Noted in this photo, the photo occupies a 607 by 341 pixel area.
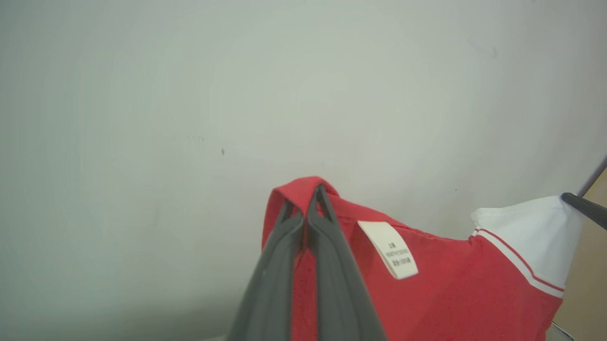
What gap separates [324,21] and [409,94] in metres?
0.179

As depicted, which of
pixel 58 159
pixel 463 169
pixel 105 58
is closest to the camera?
pixel 105 58

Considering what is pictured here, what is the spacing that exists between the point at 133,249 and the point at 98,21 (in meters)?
0.299

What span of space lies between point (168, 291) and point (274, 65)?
1.341 feet

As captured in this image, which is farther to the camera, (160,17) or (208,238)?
(208,238)

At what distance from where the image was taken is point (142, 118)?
0.267 metres

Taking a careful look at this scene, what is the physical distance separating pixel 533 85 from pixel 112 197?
79.4cm

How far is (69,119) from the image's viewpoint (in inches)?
9.60

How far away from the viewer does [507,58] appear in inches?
16.74

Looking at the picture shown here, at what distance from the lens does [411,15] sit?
0.318 meters

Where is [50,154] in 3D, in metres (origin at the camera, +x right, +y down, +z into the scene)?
(-0.287, -0.010, 0.252)

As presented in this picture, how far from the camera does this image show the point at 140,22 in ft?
0.751

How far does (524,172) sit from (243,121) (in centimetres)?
71.2

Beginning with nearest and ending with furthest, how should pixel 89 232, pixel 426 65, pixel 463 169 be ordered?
pixel 89 232 → pixel 426 65 → pixel 463 169

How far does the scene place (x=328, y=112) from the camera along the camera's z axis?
339 millimetres

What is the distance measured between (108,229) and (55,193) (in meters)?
0.077

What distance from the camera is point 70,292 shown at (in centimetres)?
33.9

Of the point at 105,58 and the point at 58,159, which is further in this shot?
the point at 58,159

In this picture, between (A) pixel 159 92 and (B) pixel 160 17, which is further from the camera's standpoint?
(A) pixel 159 92

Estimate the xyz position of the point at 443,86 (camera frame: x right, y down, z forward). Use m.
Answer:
(0.241, -0.131, 0.386)

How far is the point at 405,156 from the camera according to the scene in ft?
1.387

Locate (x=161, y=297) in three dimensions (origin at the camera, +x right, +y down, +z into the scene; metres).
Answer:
(-0.243, 0.234, 0.394)

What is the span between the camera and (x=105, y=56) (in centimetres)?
23.1
